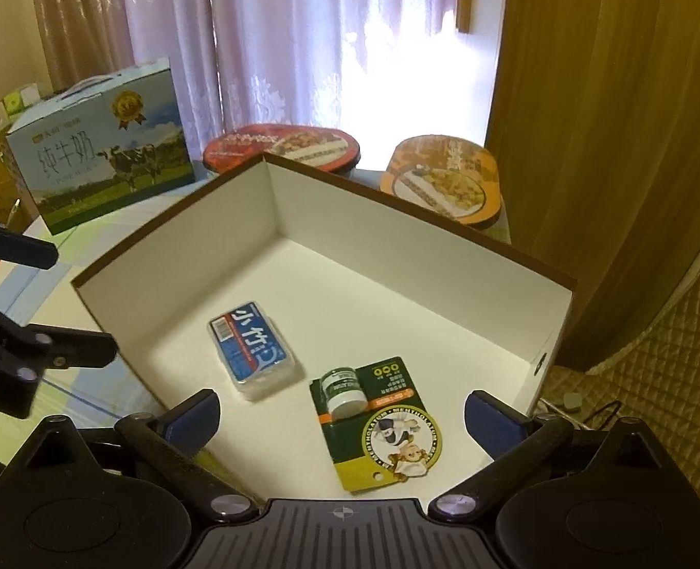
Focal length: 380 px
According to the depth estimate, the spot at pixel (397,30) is 1055 mm from the camera.
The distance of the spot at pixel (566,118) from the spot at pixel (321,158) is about 354 mm.
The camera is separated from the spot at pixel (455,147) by 460 mm.
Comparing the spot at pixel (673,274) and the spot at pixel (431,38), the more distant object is the spot at pixel (431,38).
